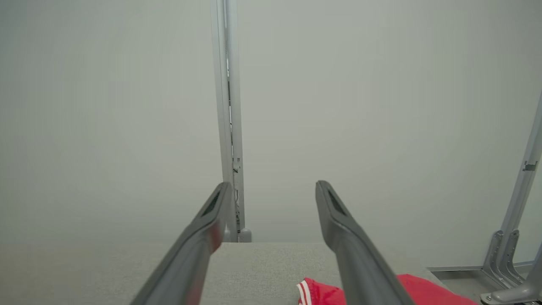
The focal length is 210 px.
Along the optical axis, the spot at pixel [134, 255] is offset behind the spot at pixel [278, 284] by 0.079 metres.
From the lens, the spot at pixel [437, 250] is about 0.780 metres away.
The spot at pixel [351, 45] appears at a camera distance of 0.615 metres.
